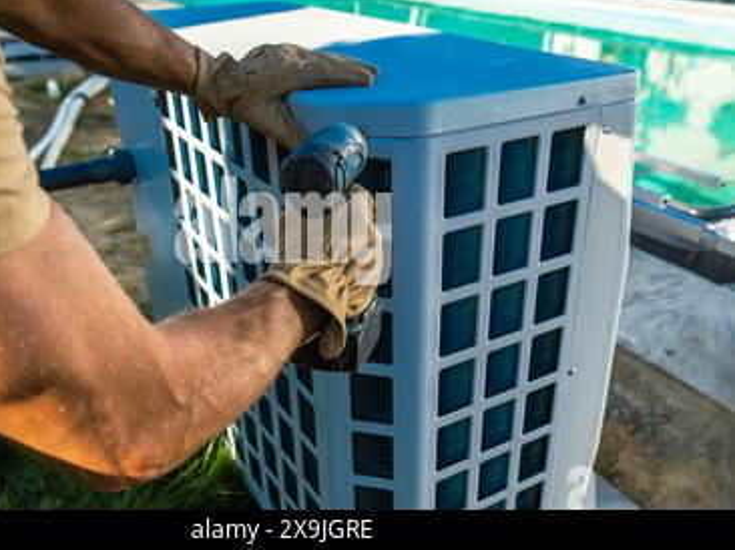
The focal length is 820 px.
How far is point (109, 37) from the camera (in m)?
1.092
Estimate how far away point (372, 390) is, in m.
1.156
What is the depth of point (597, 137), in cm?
104.6
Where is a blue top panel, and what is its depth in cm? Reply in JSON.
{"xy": [428, 75], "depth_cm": 107.7}
